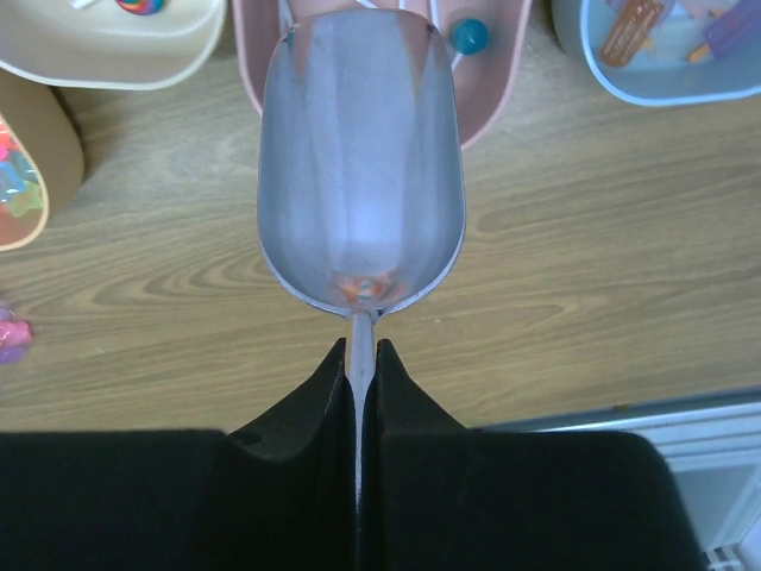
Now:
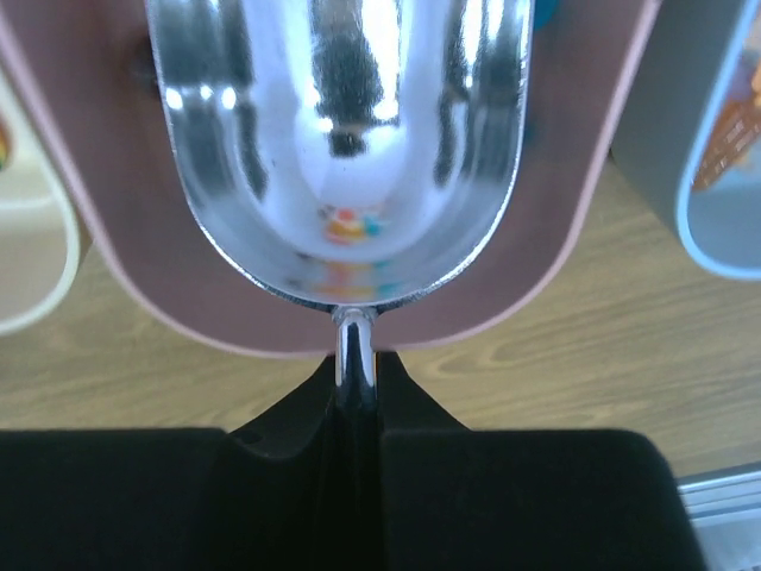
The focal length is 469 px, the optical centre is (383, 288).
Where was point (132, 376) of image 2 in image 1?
[203, 210]
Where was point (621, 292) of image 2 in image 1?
[576, 170]
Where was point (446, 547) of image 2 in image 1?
on the gripper
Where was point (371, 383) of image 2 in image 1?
on the gripper
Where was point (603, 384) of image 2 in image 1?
[568, 271]
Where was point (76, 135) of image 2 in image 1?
out of view
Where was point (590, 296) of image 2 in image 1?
[552, 172]
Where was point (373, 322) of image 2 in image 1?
moved
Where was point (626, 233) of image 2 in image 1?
[575, 114]
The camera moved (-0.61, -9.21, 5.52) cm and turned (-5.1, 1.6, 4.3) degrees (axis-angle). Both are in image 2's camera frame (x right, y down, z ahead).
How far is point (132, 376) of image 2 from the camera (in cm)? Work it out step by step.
In image 1: (203, 210)
Lens distortion: small
Corrected for the turn = (203, 210) rotated by (5.1, -1.6, -4.3) degrees = (177, 180)
Shift in y = 180 - 376 = -196 px
Pixels from centre = 180 - 288 = -108 px
Depth = (focal length * move down - pixels from centre * move ahead) / shift = (469 * (-9.21) - (-108) * 5.52) / (-196) = (-4319.49 - (-596.16)) / (-196) = -3723.33 / (-196) = 19.0 cm
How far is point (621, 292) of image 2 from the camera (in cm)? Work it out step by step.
In image 1: (576, 170)
Lens distortion: small
Corrected for the turn = (576, 170) rotated by (5.1, -1.6, -4.3) degrees = (555, 112)
Shift in y = 112 - 292 = -180 px
Pixels from centre = 112 - 288 = -176 px
Depth = (focal length * move down - pixels from centre * move ahead) / shift = (469 * (-9.21) - (-176) * 5.52) / (-180) = (-4319.49 - (-971.52)) / (-180) = -3347.97 / (-180) = 18.6 cm
